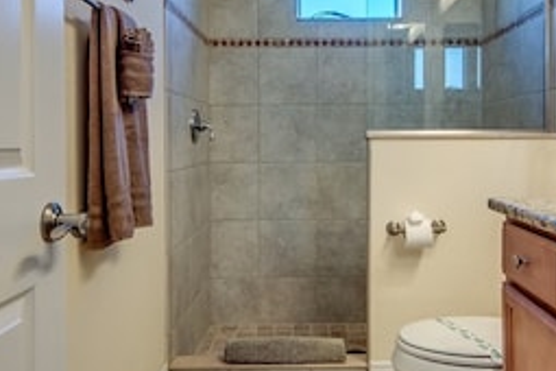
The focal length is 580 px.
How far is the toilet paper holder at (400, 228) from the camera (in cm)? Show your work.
Edges: (385, 229), (446, 227)
Real span ~ 25.1 cm
Span in the image = sqrt((446 - 385)**2 + (229 - 227)**2) = 61 px
Depth = focal length * real span / span in the image = 580 * 25.1 / 61 = 238.7 cm
